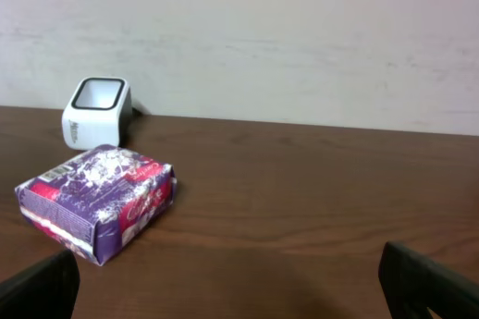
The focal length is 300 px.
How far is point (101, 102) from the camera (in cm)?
47.6
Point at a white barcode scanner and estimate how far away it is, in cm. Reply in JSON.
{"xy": [97, 112], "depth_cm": 45.5}
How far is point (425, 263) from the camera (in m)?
0.077
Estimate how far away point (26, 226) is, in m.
0.329
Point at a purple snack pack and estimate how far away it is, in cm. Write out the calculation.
Pixel: (91, 202)
Edge pixels: (50, 235), (138, 154)
Apparent size = sqrt((138 - 50)^2 + (235 - 154)^2) = 120 px
Actual size: about 12.3 cm
Distance from the camera = focal length * actual size / apparent size = 300 * 12.3 / 120 = 30.8 cm
